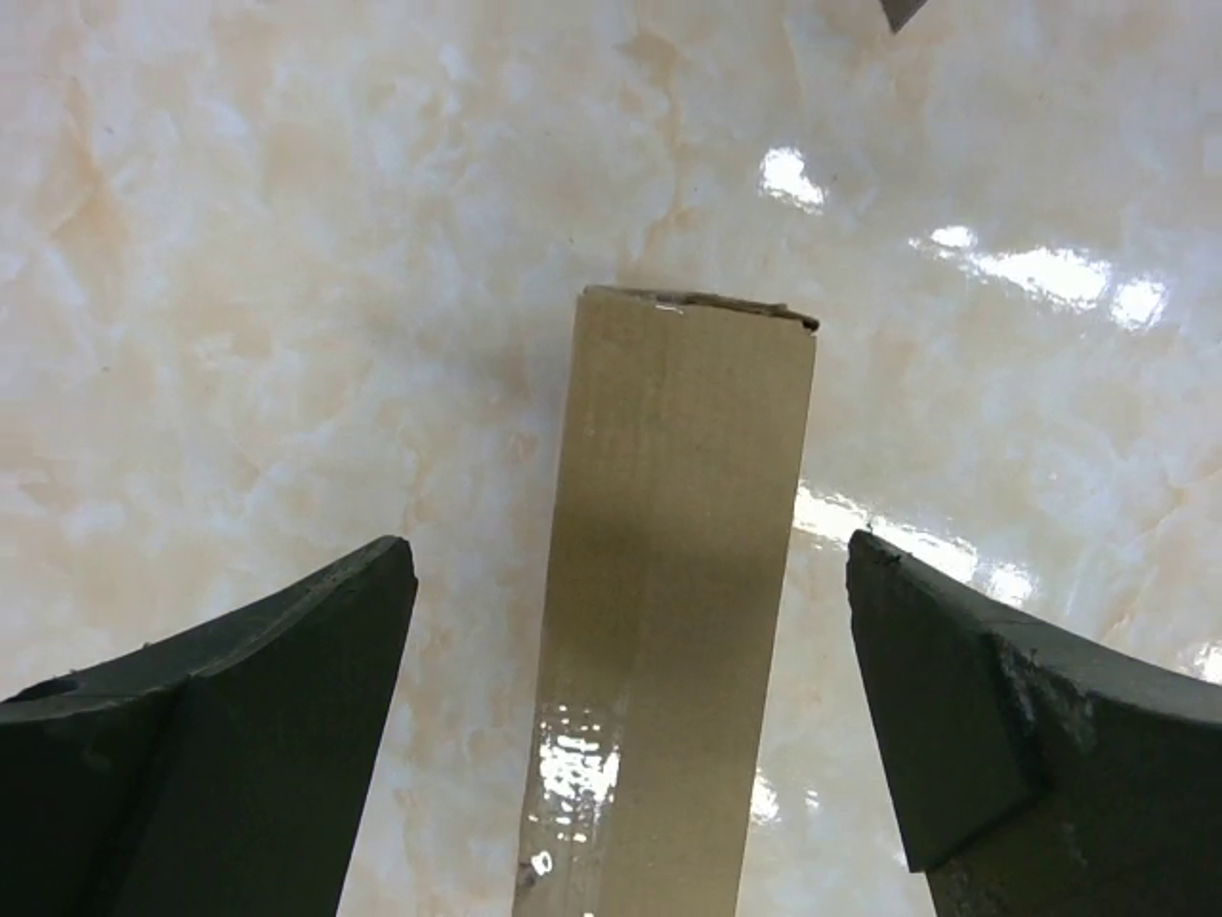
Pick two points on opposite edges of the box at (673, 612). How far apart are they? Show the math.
Physical size: about 5.1 cm
Edge pixels: (545, 597), (776, 624)
Size in the image = sqrt((776 - 545)^2 + (624 - 597)^2) = 233 px
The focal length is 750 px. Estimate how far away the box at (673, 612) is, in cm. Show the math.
Depth = focal length * physical size / size in the image = 750 * 5.1 / 233 = 16.4 cm
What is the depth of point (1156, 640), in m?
0.246
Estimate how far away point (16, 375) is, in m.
0.271
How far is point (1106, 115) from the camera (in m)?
0.232
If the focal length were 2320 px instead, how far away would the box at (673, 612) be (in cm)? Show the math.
Depth = focal length * physical size / size in the image = 2320 * 5.1 / 233 = 50.8 cm
